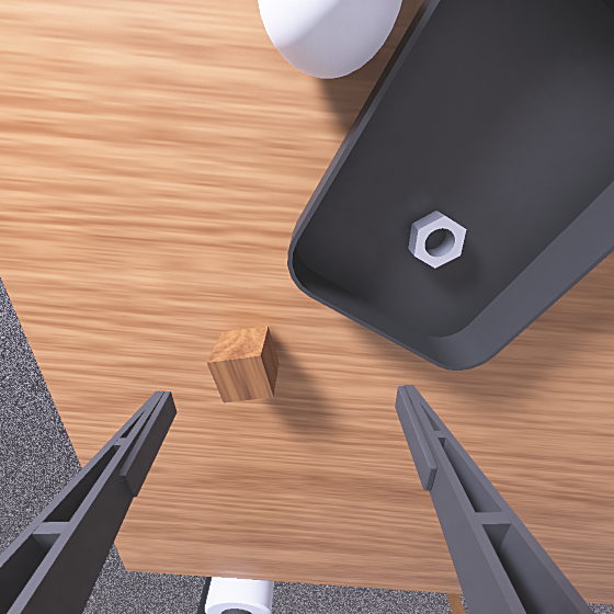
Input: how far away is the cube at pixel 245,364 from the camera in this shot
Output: About 7.6in.
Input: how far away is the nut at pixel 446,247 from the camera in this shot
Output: About 7.1in.
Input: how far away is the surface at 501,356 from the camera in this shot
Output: About 9.0in.
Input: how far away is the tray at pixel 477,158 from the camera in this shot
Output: About 6.5in.
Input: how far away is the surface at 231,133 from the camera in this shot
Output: About 6.5in.
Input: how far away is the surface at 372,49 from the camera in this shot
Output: About 4.6in.
